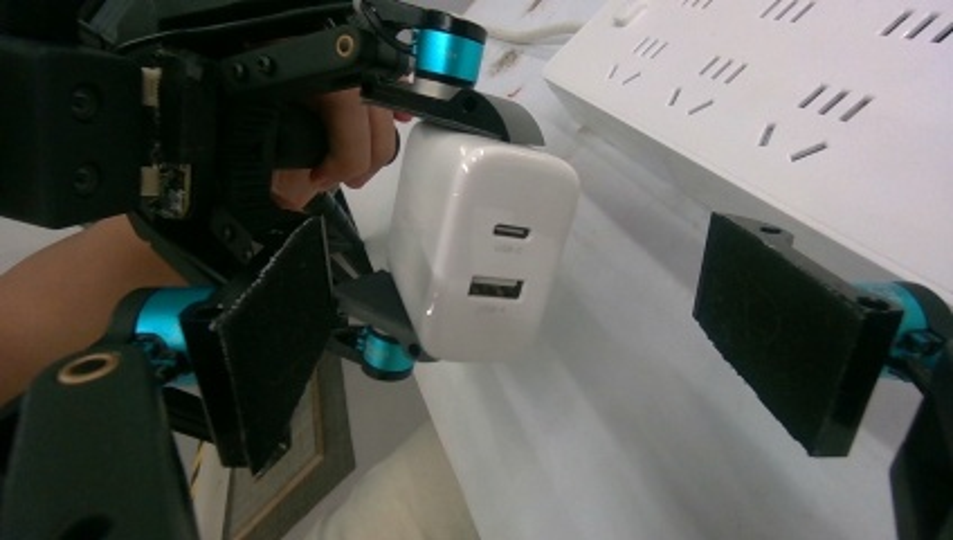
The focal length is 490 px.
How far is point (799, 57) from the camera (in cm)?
13.9
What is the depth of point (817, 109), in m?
0.126
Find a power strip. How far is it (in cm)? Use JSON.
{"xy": [772, 100], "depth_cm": 13.7}
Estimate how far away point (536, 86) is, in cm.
30.4
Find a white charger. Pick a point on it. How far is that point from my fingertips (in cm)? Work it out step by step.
Where the fingertips would meet: at (514, 298), depth ≈ 11.2 cm
White charger: at (488, 192), depth ≈ 9.4 cm
Ahead = object depth − fingertip depth = 9.4 − 11.2 = -1.8 cm
Right of the fingertips ≈ -0.6 cm
Down from the fingertips ≈ -2.1 cm
Distance = √(ahead² + right² + down²) = √((-1.8)² + (-0.6)² + (-2.1)²) = 2.8 cm
